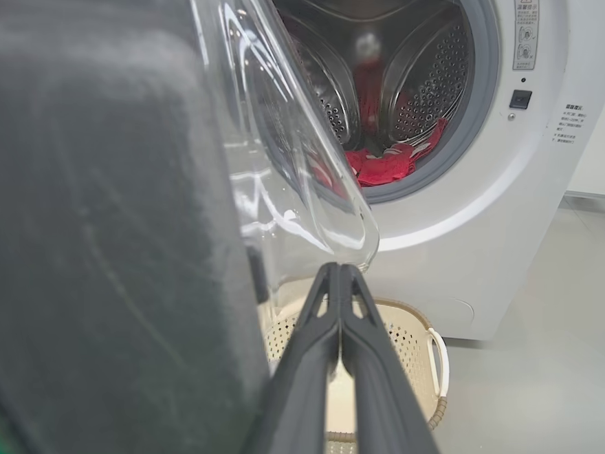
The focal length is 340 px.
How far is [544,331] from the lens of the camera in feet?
2.141

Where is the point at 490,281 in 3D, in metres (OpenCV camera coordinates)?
(0.307, 0.091, 0.516)

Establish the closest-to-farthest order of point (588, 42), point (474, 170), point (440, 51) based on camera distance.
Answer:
point (588, 42), point (474, 170), point (440, 51)

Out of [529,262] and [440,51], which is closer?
[529,262]

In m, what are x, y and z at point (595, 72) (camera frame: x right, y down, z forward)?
(0.319, -0.171, 0.330)

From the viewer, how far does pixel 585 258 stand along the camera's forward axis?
0.846 metres

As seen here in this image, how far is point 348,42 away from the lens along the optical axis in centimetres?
69.3

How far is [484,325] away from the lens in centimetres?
57.9

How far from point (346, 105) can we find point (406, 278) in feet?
1.403

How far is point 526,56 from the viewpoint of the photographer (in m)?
0.353

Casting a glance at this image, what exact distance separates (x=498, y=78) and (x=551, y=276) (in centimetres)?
66.4

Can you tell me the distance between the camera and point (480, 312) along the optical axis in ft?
1.841

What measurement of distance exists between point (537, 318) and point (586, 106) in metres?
0.518

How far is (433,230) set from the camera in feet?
1.601

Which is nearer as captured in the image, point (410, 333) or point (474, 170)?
point (474, 170)

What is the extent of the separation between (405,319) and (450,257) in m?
0.128

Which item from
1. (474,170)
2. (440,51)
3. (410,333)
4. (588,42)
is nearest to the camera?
(588,42)

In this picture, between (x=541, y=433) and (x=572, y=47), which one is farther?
(x=541, y=433)

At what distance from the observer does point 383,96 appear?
73.2 cm

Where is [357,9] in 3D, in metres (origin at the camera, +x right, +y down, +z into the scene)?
(0.105, -0.422, 0.656)

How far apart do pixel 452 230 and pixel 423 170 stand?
10.1 centimetres

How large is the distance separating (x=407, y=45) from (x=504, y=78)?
1.166 feet

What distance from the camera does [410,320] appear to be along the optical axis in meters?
0.532
